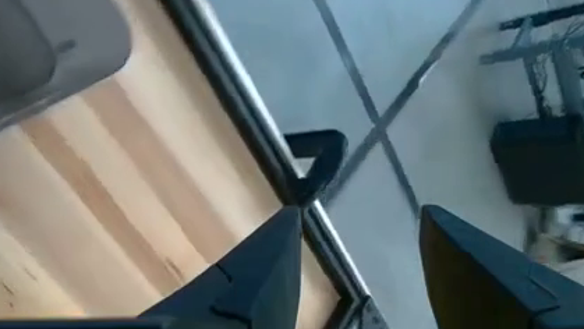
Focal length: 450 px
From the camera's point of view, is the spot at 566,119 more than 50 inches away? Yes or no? yes
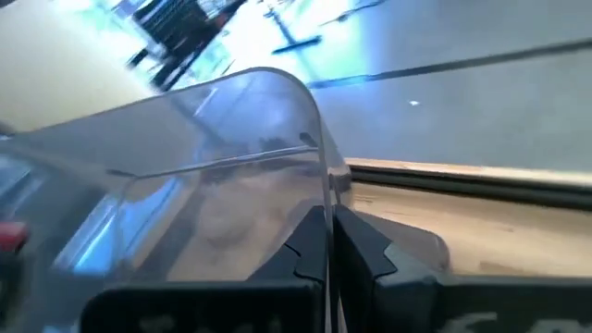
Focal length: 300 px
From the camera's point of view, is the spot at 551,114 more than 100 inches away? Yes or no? no
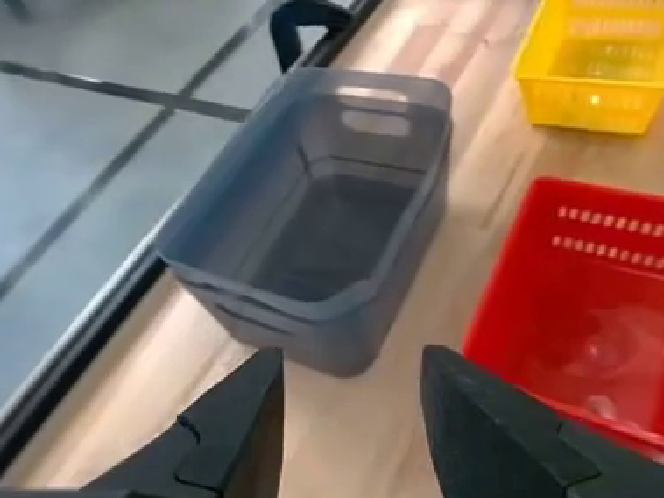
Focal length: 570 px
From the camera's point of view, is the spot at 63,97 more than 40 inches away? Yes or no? yes
